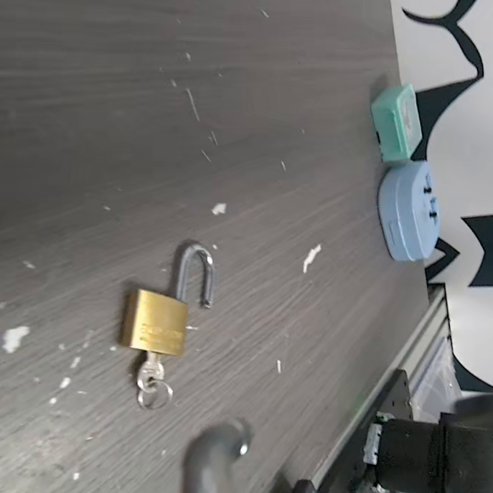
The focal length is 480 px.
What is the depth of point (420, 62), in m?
0.625
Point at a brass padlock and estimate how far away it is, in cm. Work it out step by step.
Pixel: (155, 316)
Endpoints: (135, 379), (196, 242)
Size in pixels = √((196 − 135)² + (379 − 242)²) = 150 px
Actual size ≈ 7.7 cm
Distance from the camera = focal length × actual size ÷ size in pixels = 480 × 7.7 ÷ 150 = 24.6 cm
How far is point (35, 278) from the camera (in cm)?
19.6
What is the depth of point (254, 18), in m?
0.328
